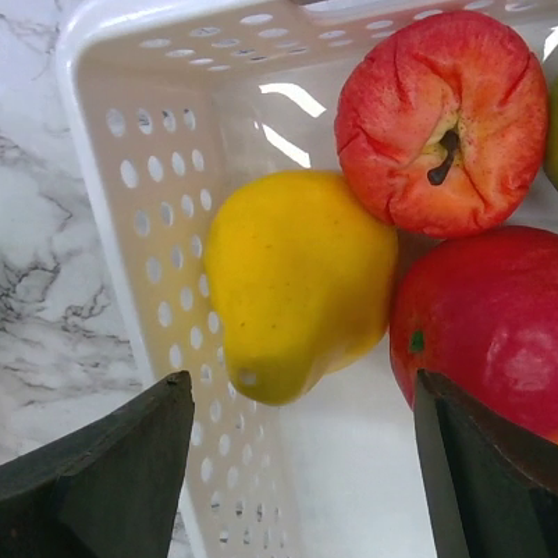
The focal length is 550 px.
**To drag the red apple away from the yellow fruit at pixel (295, 283), should I pull it rightward in the picture?
A. yes
B. no**
A. yes

**Were the photo reflected across its horizontal midline, where would the red apple end up, left or right?
A. right
B. left**
A. right

**Turn the image upside down: which of the red apple or the yellow fruit at pixel (295, 283) would now appear lower?
A. the red apple
B. the yellow fruit**
A. the red apple

